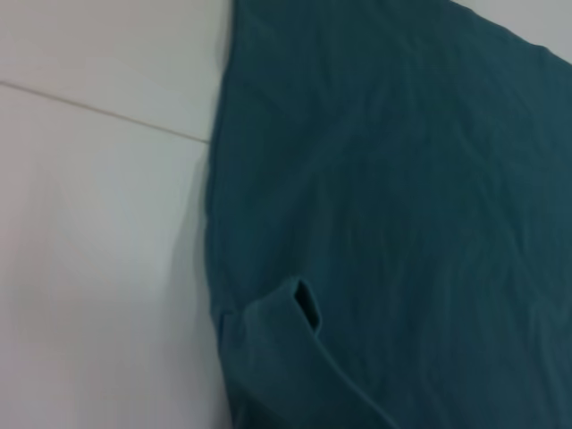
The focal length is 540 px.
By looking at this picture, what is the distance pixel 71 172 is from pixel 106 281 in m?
0.06

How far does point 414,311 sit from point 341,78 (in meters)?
0.20

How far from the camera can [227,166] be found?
336 mm

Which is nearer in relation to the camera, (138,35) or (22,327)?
(22,327)

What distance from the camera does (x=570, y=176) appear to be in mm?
516

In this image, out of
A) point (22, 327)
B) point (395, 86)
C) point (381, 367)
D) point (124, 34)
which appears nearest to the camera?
point (22, 327)

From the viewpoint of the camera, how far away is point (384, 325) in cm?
32.3

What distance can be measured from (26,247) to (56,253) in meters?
0.01

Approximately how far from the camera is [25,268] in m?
0.25

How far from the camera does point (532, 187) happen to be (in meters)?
0.48

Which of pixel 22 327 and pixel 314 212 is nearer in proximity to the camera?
pixel 22 327

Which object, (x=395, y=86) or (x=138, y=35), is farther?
(x=395, y=86)

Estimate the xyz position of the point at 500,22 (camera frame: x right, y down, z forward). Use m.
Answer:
(0.250, -0.222, 0.625)

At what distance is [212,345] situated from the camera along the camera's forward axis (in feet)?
0.90

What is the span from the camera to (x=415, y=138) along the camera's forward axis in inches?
17.27

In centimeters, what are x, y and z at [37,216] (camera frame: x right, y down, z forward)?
(-11.8, -0.1, 26.8)

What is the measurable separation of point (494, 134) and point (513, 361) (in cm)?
21.9

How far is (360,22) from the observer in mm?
489

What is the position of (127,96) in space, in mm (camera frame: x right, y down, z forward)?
(-92, -74, 331)

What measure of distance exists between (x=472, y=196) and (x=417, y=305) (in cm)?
13.0

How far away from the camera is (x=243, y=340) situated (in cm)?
27.0

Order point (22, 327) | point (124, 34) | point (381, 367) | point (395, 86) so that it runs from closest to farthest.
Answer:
point (22, 327)
point (381, 367)
point (124, 34)
point (395, 86)

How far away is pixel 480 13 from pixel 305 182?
0.39 meters
